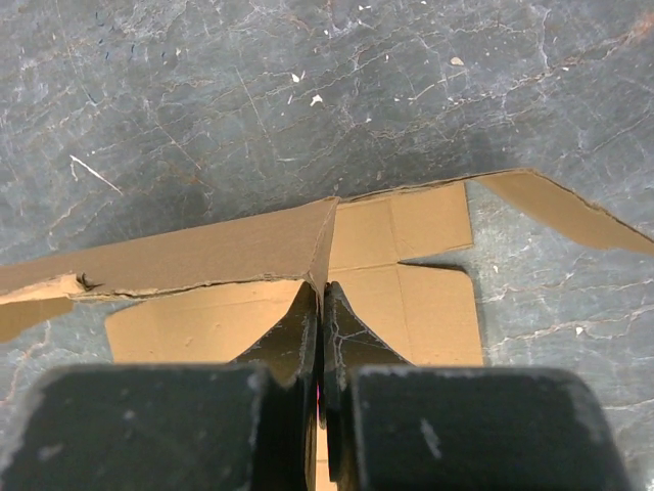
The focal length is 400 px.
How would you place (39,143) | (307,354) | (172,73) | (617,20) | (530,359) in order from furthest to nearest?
(39,143), (172,73), (530,359), (617,20), (307,354)

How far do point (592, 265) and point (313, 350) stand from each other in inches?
11.54

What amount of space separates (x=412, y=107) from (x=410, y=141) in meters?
0.03

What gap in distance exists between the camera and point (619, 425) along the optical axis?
0.31 meters

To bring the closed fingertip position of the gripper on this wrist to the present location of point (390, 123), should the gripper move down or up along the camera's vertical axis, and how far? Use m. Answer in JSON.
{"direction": "up", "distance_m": 0.115}

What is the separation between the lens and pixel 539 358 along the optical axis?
319 mm

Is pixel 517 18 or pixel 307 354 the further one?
pixel 517 18

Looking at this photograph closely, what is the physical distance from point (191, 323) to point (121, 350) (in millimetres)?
88

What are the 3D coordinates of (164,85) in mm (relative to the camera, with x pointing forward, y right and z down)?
(355, -146, -144)

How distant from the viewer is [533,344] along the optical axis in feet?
1.04

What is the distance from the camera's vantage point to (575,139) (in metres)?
0.29

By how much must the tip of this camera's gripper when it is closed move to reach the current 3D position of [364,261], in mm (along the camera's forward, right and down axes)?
(189, 34, -5)

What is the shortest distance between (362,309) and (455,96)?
0.18 metres

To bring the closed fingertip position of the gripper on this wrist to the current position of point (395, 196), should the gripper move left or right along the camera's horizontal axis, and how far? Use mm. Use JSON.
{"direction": "right", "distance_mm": 58}

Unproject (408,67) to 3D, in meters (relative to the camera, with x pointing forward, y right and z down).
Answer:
(0.305, 0.063, -0.138)

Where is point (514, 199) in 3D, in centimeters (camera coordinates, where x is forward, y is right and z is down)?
(30.4, 14.4, -3.6)

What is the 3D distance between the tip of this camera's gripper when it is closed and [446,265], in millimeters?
200

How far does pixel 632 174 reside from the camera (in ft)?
0.93

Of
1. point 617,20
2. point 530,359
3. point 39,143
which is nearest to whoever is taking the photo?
point 617,20

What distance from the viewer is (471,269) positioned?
32.0 centimetres

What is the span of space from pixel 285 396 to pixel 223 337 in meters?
0.38

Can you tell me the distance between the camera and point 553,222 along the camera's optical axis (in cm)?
30.0

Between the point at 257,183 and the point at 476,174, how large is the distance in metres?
0.18

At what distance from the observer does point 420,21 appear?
0.977ft

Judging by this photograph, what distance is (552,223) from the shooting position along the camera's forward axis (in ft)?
0.99
